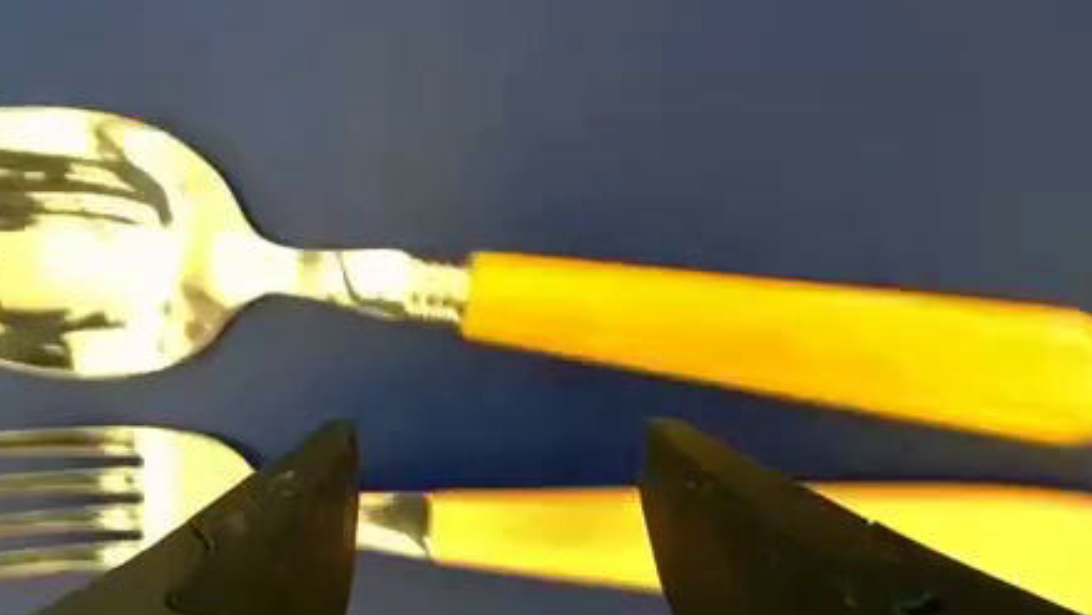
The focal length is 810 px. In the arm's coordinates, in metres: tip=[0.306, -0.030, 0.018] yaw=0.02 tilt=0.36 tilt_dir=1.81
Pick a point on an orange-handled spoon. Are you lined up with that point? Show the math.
Orange-handled spoon: at (448, 282)
Going straight down, the gripper lands at: (503, 444)
Error right in the image ≈ -0.008 m
Error up in the image ≈ 0.027 m
Image right, in the arm's axes = (cos(yaw), sin(yaw)) = (cos(0.02), sin(0.02)) = (1.000, 0.020)
Image up, in the arm's axes = (-sin(yaw), cos(yaw)) = (-0.020, 1.000)
Move = error right × image right + error up × image up = -0.008 × (1.000, 0.020) + 0.027 × (-0.020, 1.000) = (-0.009, 0.027) m
Target = tip + move = (0.306, -0.030) + (-0.009, 0.027) = (0.297, -0.003) m
Distance to move = √((-0.009)² + 0.027²) = 0.028 m
Lined up (within 0.02 m)? 0.028 ≥ 0.02, so no
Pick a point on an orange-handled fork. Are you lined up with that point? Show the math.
Orange-handled fork: at (75, 491)
Going straight down, the gripper lands at: (503, 444)
Error right in the image ≈ -0.074 m
Error up in the image ≈ -0.009 m
Image right, in the arm's axes = (cos(yaw), sin(yaw)) = (cos(0.02), sin(0.02)) = (1.000, 0.020)
Image up, in the arm's axes = (-sin(yaw), cos(yaw)) = (-0.020, 1.000)
Move = error right × image right + error up × image up = -0.074 × (1.000, 0.020) + (-0.009) × (-0.020, 1.000) = (-0.074, -0.010) m
Target = tip + move = (0.306, -0.030) + (-0.074, -0.010) = (0.232, -0.040) m
Distance to move = √((-0.074)² + (-0.010)²) = 0.075 m
Lined up (within 0.02 m)? 0.075 ≥ 0.02, so no
